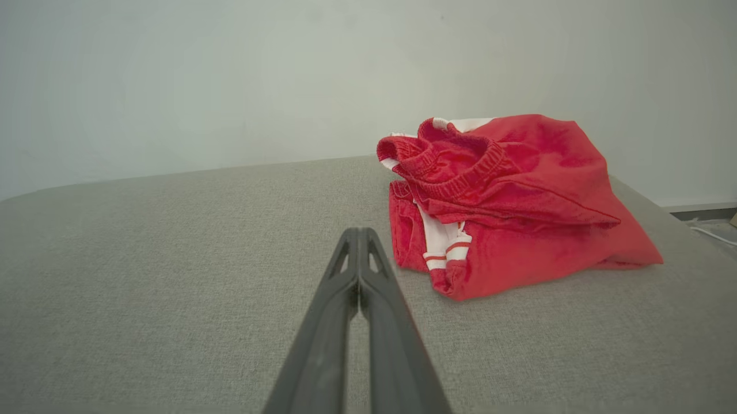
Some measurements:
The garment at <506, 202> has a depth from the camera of 9 in.
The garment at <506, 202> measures 7 in across.
